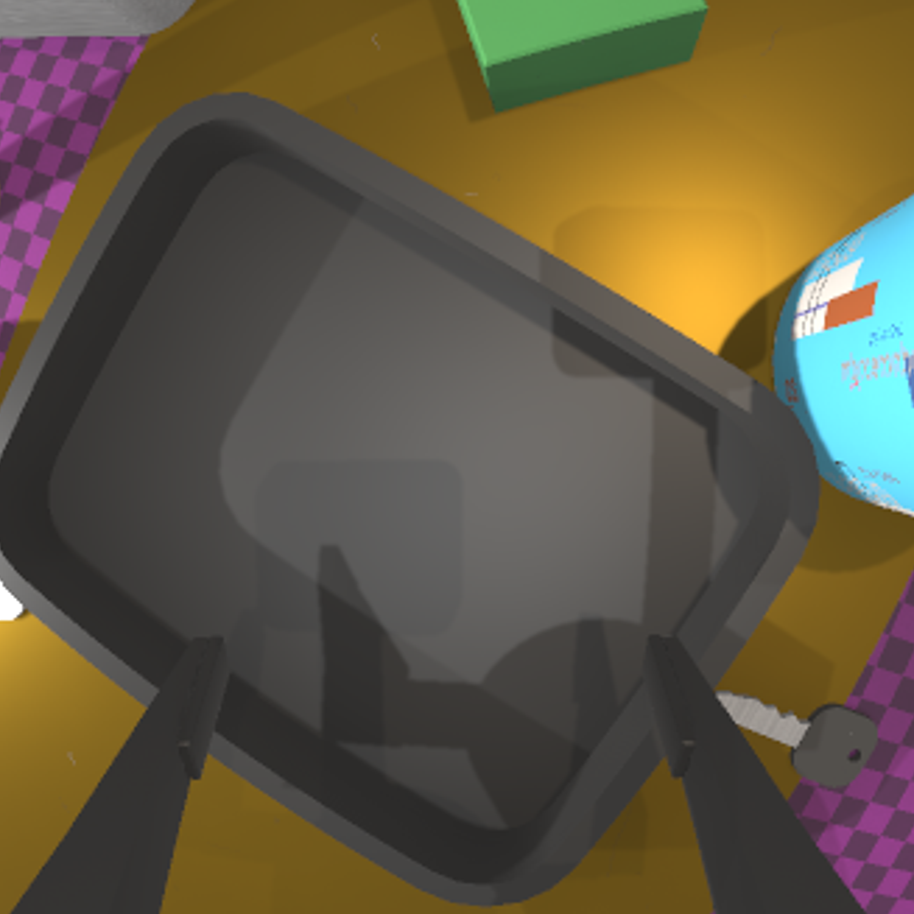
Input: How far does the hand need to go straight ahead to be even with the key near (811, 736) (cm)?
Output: 2
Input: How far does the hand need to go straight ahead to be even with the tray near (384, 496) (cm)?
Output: 7
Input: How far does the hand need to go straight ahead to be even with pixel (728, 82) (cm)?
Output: 11
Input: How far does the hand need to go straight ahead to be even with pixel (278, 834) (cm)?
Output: 3
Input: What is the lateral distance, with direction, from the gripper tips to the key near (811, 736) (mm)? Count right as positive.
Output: 102
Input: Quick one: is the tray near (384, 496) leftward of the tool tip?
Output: Yes
